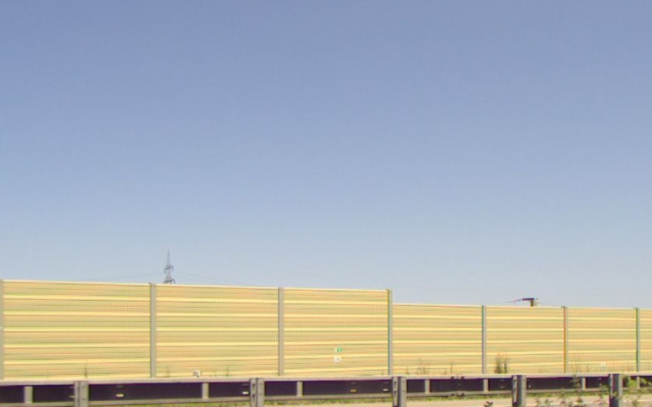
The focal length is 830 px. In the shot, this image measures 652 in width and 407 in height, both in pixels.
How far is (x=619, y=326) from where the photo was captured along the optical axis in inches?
1595

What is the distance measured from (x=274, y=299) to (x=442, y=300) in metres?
8.09

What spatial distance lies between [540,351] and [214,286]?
16377 mm

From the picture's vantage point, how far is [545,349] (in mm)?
37733

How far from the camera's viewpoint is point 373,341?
32.8 meters

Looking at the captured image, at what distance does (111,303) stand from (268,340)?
610 centimetres

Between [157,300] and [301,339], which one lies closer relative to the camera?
[157,300]

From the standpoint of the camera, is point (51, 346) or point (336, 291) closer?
point (51, 346)

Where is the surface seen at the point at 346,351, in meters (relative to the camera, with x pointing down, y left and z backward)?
(5.59, -0.77, -32.02)

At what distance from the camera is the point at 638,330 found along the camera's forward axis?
41.2 m

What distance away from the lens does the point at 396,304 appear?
1320 inches

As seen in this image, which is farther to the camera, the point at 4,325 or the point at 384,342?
the point at 384,342

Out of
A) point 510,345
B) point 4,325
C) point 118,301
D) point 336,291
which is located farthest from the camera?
point 510,345

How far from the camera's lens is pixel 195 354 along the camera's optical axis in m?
28.7

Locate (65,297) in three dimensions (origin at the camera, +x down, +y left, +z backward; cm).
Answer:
(292, 847, -2656)

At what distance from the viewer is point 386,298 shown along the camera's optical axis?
1314 inches

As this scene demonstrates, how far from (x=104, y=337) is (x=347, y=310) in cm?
973

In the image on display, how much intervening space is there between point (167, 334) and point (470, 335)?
45.2 feet

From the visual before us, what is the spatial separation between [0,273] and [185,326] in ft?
20.8

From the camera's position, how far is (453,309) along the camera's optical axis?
3515cm

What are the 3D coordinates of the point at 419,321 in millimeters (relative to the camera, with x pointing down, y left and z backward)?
(4740, -3872, -34120)

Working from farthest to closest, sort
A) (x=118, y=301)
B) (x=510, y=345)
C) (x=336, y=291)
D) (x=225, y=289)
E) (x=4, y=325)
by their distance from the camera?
(x=510, y=345) → (x=336, y=291) → (x=225, y=289) → (x=118, y=301) → (x=4, y=325)

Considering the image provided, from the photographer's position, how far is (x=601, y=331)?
3978 centimetres
